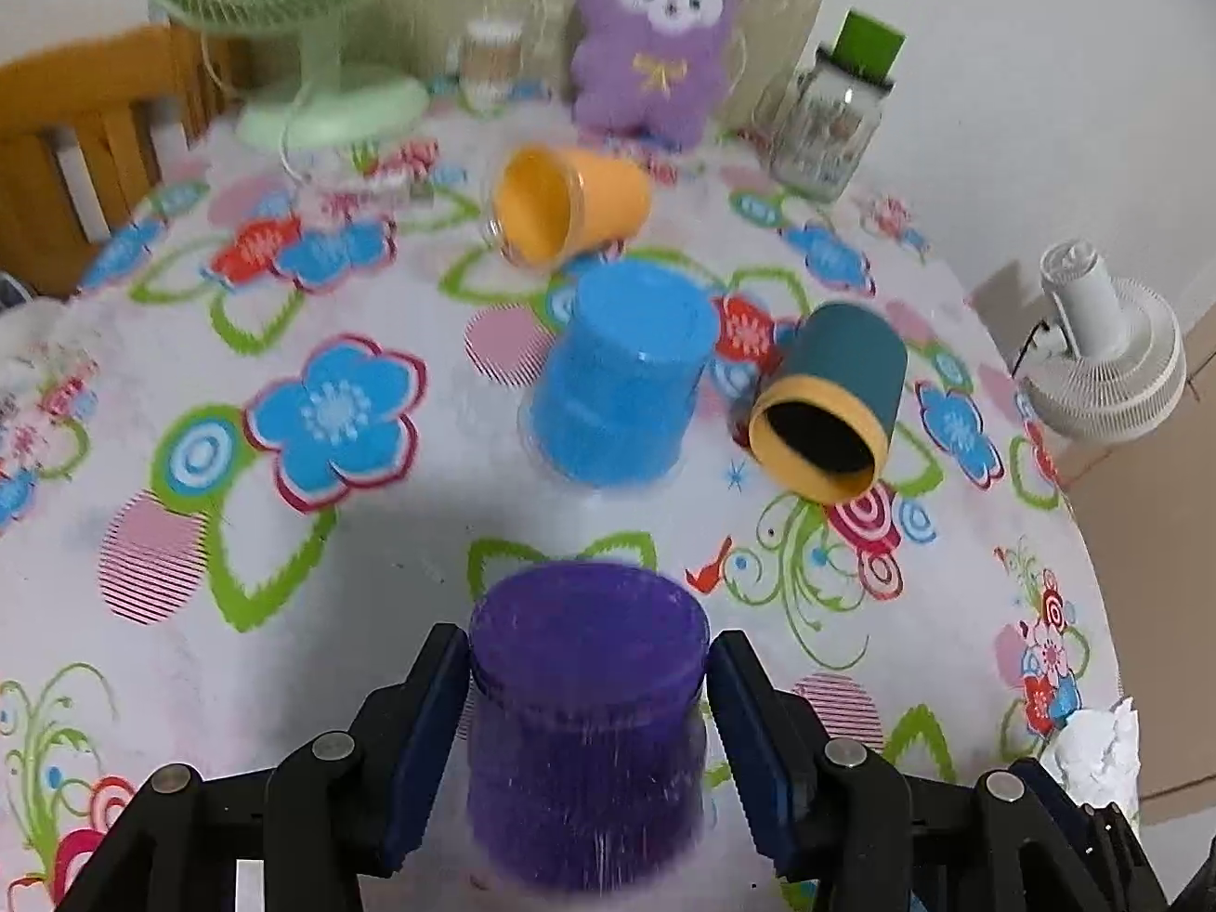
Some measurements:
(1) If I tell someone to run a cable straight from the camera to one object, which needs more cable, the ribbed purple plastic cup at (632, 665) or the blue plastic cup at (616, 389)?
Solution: the blue plastic cup
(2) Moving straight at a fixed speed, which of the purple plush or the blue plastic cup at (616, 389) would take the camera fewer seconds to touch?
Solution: the blue plastic cup
